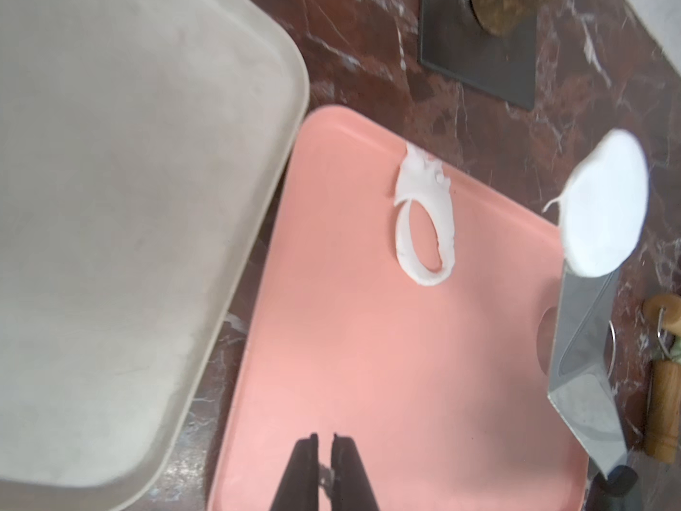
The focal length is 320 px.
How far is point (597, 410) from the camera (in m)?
0.168
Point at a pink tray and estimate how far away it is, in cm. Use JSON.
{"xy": [404, 366], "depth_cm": 24.5}
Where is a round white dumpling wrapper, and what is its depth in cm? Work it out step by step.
Position in the image: (602, 200)
Opposite edges: (594, 149), (615, 269)
Apparent size = sqrt((615 - 594)^2 + (269 - 149)^2) = 122 px
Real size: about 5.2 cm
Distance = focal length * real size / apparent size = 320 * 5.2 / 122 = 13.6 cm
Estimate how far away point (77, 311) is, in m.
0.159
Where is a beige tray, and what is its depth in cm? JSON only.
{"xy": [81, 122], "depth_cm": 16.0}
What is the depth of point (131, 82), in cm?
16.9
